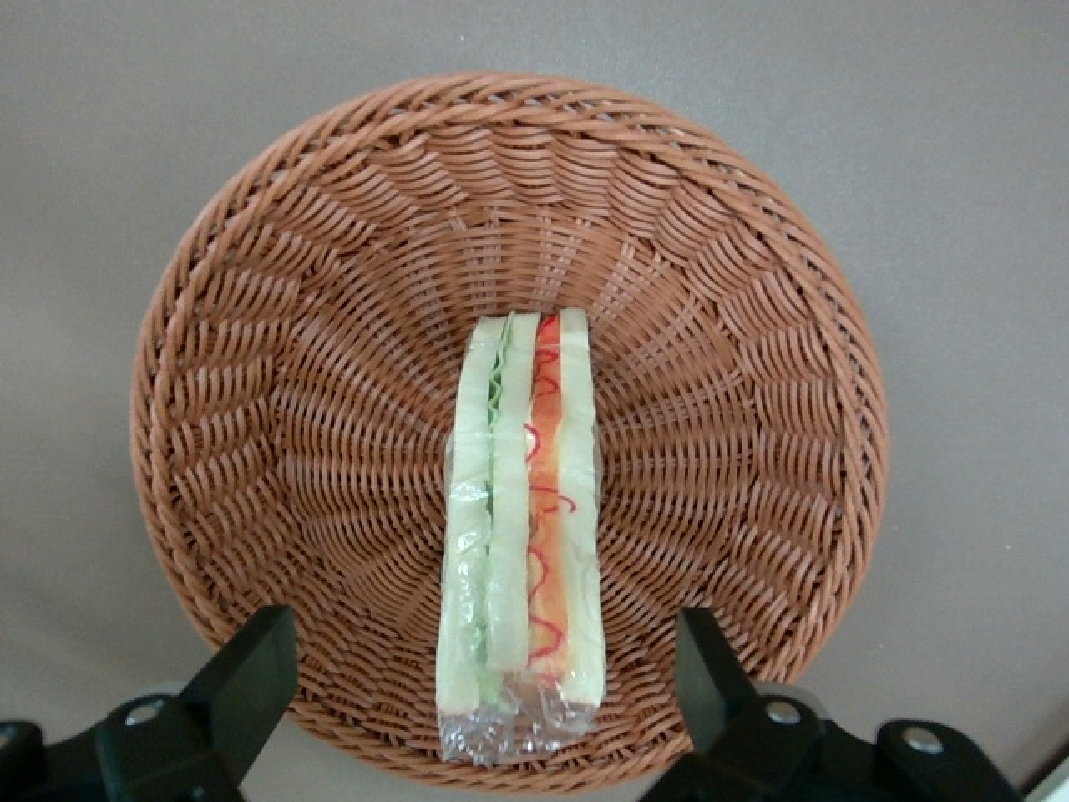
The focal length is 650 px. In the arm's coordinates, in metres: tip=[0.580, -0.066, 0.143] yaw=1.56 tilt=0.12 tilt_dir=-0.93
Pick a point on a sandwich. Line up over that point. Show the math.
Sandwich: at (520, 533)
Going straight down, the gripper lands at: (508, 557)
Gap right in the image ≈ 0.003 m
Gap up in the image ≈ 0.004 m
Image right, in the arm's axes = (cos(yaw), sin(yaw)) = (cos(1.56), sin(1.56)) = (0.011, 1.000)
Image up, in the arm's axes = (-sin(yaw), cos(yaw)) = (-1.000, 0.011)
Move = gap right × image right + gap up × image up = 0.003 × (0.011, 1.000) + 0.004 × (-1.000, 0.011) = (-0.004, 0.003) m
Goal = tip + move = (0.580, -0.066) + (-0.004, 0.003) = (0.576, -0.063) m
Length of the move = √((-0.004)² + 0.003²) = 0.005 m
Lined up already (within 0.02 m)? 0.005 < 0.02, so yes
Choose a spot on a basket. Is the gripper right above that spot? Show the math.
Basket: at (268, 435)
Going straight down, the gripper lands at: (508, 557)
Gap right in the image ≈ -0.125 m
Gap up in the image ≈ 0.009 m
Image right, in the arm's axes = (cos(yaw), sin(yaw)) = (cos(1.56), sin(1.56)) = (0.011, 1.000)
Image up, in the arm's axes = (-sin(yaw), cos(yaw)) = (-1.000, 0.011)
Move = gap right × image right + gap up × image up = -0.125 × (0.011, 1.000) + 0.009 × (-1.000, 0.011) = (-0.010, -0.125) m
Goal = tip + move = (0.580, -0.066) + (-0.010, -0.125) = (0.570, -0.191) m
Length of the move = √((-0.010)² + (-0.125)²) = 0.125 m
Lined up (within 0.02 m)? 0.125 ≥ 0.02, so no
